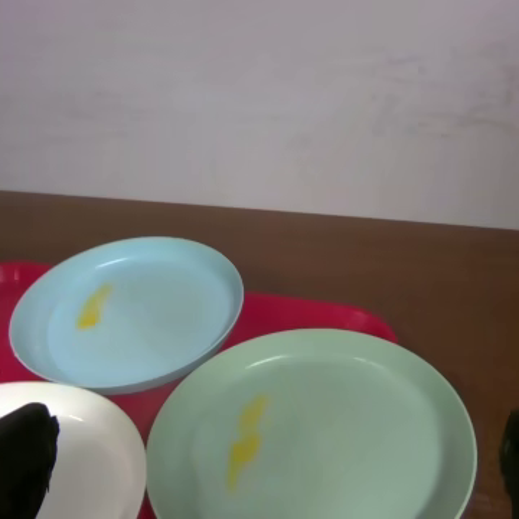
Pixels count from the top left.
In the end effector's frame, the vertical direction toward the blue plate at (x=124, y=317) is down.
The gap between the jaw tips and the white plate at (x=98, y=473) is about 22.5 centimetres.
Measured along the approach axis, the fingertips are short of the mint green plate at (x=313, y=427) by 15.5 centimetres.
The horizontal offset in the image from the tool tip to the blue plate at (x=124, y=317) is 13.1 centimetres left.
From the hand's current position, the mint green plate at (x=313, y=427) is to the right.
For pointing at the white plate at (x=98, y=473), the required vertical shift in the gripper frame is down.
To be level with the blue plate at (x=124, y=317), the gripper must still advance 27.0 centimetres.
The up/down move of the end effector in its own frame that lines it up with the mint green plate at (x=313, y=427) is 15.1 centimetres down.
